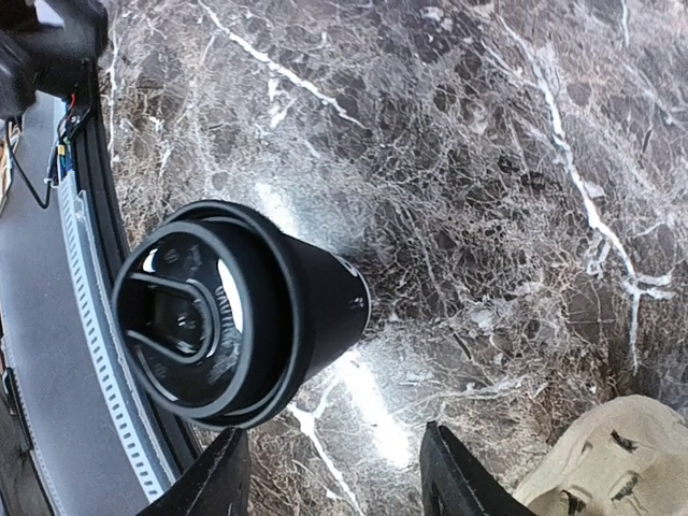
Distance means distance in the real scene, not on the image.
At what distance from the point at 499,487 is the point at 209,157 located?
288 millimetres

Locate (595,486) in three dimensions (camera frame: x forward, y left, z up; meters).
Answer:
(0.148, -0.152, -0.133)

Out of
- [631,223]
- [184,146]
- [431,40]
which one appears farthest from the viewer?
[184,146]

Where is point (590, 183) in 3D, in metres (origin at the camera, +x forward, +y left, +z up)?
(0.166, -0.142, 0.042)

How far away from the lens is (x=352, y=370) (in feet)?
0.718

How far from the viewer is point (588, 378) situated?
0.161 metres

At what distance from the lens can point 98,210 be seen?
0.351 meters

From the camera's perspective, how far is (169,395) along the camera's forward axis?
121mm

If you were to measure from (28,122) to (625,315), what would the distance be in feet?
2.936

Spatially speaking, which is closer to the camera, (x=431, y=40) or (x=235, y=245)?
(x=235, y=245)

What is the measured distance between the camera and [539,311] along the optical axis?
176 mm

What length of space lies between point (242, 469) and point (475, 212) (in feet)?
0.560

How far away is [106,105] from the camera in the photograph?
0.367 metres

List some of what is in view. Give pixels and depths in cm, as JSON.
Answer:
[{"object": "cup carrier", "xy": [597, 462], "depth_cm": 15.0}]

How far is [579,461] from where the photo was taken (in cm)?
15.5

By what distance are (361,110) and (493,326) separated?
0.156m

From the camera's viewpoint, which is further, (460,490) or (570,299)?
(570,299)

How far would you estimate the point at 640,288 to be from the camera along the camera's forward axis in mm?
151
